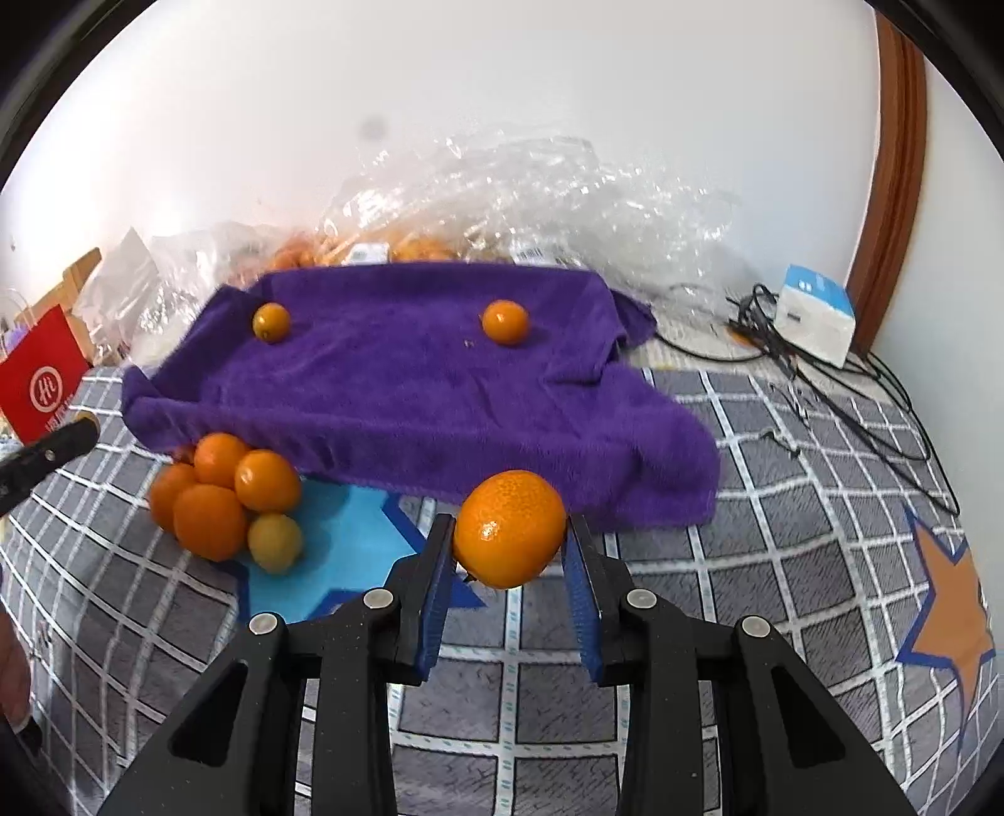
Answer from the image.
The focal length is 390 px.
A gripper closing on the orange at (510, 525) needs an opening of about 34 millimeters.
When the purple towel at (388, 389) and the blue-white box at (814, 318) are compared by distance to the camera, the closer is the purple towel.
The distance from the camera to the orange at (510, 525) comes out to 101 millimeters.
